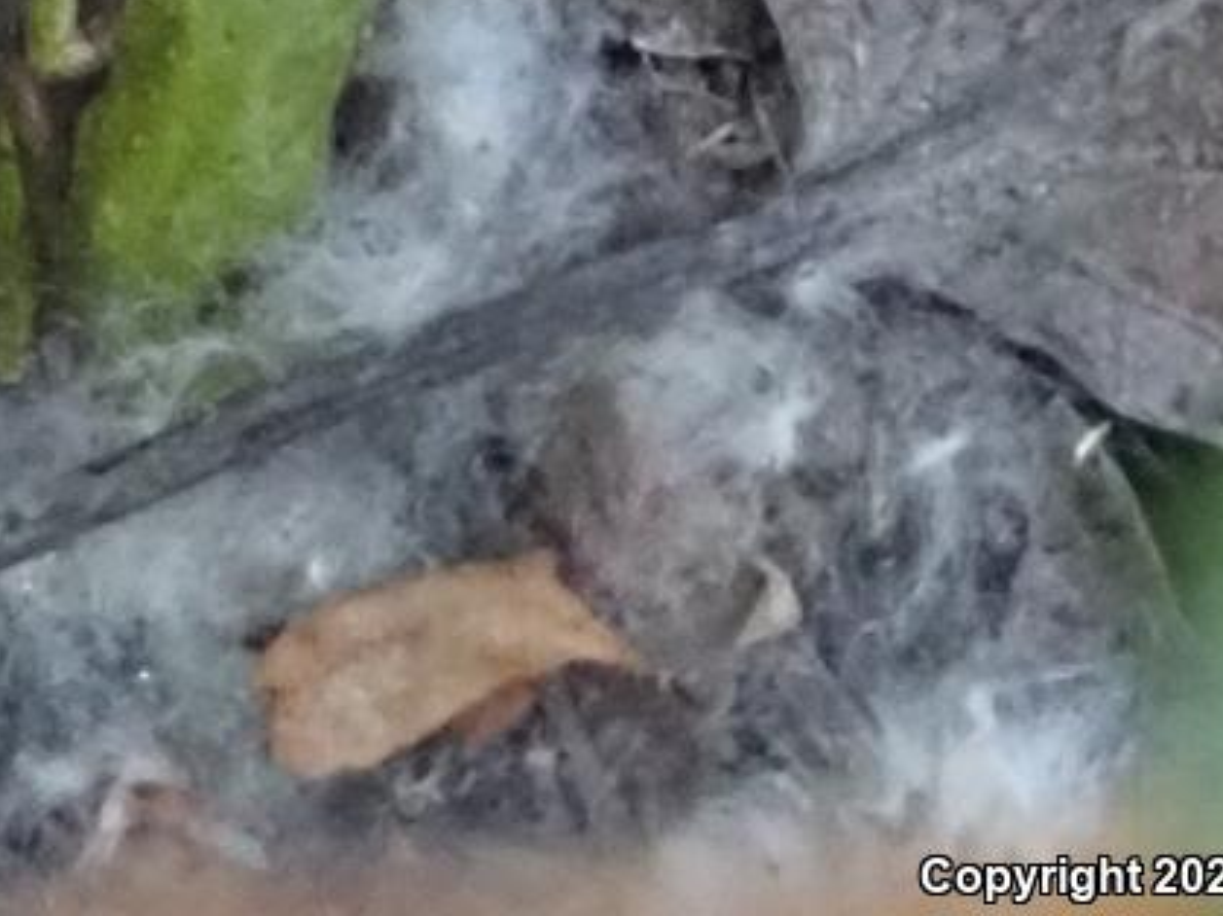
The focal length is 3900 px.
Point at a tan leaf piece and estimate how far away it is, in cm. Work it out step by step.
Position in the image: (421, 660)
Edge pixels: (269, 713), (582, 605)
Apparent size = √((582 − 269)² + (713 − 605)²) = 331 px
Real size ≈ 1.8 cm
Distance from the camera = focal length × real size ÷ apparent size = 3900 × 1.8 ÷ 331 = 21.2 cm
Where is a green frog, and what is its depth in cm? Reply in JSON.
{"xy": [167, 109], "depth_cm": 21.5}
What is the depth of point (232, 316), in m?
0.213
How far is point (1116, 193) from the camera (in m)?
0.209
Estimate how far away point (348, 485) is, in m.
0.212
